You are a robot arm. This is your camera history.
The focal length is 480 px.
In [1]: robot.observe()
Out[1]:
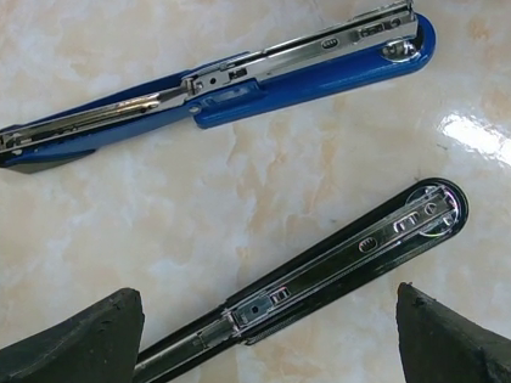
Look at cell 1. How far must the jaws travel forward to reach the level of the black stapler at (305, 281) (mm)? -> Approx. 68 mm.
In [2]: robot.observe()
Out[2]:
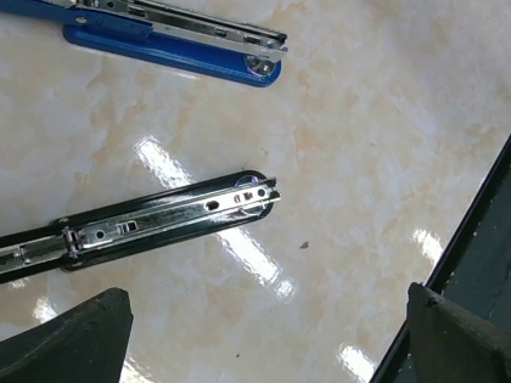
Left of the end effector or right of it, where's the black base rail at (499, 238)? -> Right.
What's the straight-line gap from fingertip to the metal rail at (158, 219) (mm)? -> Approx. 150 mm.
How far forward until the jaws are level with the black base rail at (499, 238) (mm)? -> Approx. 233 mm.
